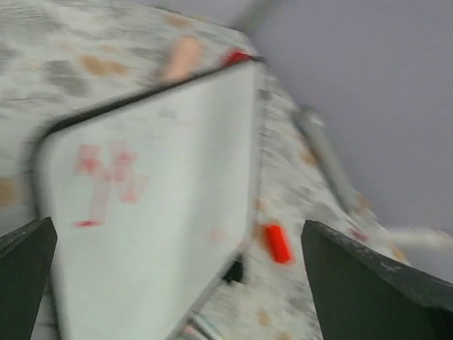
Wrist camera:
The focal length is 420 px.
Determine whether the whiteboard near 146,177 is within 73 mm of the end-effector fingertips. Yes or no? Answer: No.
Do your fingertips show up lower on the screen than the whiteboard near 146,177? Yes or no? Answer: Yes.
